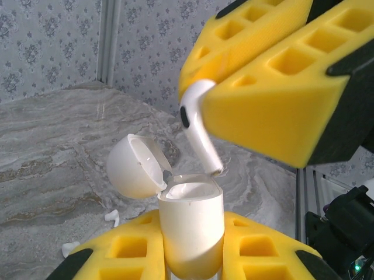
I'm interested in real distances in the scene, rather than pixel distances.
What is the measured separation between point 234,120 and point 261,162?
0.617m

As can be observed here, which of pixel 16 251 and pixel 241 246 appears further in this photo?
pixel 16 251

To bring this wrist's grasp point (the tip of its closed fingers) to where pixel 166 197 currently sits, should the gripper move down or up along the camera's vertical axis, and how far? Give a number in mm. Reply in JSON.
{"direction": "up", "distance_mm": 17}

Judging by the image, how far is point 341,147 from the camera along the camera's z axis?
0.076m

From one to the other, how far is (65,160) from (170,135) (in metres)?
0.271

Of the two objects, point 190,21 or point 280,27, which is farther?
point 190,21

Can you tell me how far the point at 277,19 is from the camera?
0.075 m

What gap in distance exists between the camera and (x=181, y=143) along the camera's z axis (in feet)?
2.005

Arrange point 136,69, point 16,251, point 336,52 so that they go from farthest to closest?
point 136,69 > point 16,251 > point 336,52

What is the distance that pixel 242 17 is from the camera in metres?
0.084

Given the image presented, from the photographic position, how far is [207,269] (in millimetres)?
59

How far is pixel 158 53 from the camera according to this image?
0.753 metres

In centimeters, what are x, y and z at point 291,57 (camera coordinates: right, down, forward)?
(3.0, -2.3, 6.4)

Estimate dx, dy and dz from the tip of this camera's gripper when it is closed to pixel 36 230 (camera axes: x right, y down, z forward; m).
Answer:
(-0.212, 0.092, 0.225)

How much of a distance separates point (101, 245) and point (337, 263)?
0.424m

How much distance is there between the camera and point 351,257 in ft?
1.118

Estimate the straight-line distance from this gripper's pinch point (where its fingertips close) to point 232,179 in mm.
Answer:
466

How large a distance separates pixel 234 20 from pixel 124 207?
36.8 cm

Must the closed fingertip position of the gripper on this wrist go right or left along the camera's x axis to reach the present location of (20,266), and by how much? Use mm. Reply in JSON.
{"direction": "left", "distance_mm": 204}

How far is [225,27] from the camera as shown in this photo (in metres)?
0.085

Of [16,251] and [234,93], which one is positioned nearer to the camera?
[234,93]

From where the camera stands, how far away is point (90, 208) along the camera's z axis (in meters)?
0.371

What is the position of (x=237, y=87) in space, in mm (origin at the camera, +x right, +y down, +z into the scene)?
(14, -14, 63)

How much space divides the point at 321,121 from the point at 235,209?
0.431 metres

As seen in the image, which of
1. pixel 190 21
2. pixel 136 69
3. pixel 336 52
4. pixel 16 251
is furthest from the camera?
pixel 136 69

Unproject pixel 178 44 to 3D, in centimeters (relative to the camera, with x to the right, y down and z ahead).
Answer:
(-2.5, -30.0, 71.8)
